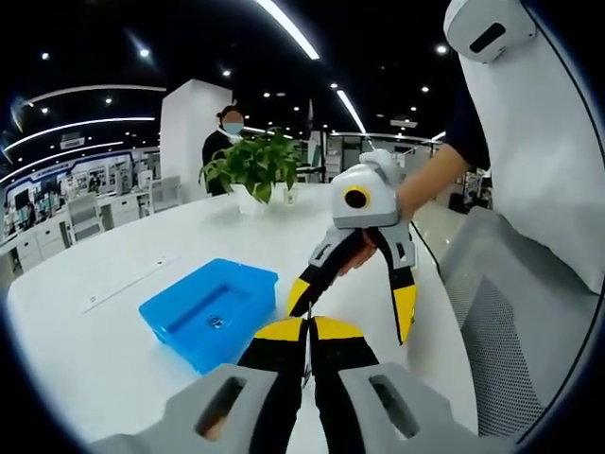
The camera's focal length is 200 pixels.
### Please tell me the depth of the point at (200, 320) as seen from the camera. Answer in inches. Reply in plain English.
Along the camera's viewing axis, the point at (200, 320) is 9.0in out.

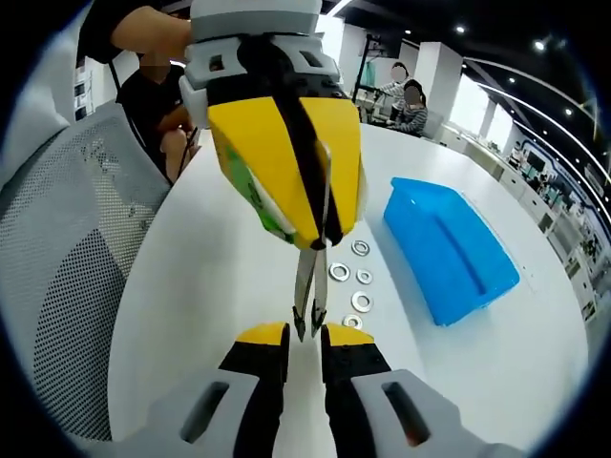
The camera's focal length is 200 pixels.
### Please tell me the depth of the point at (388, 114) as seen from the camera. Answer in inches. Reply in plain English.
Along the camera's viewing axis, the point at (388, 114) is 75.8in out.

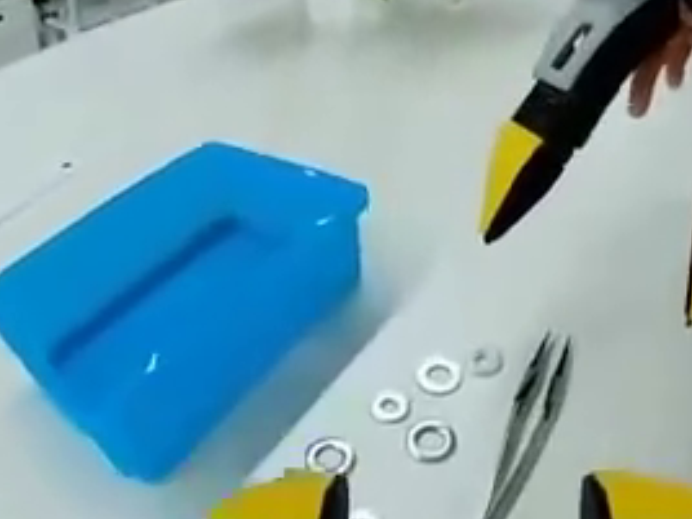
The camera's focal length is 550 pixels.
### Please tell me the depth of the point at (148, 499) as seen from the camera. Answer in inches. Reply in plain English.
Along the camera's viewing axis, the point at (148, 499) is 7.5in out.

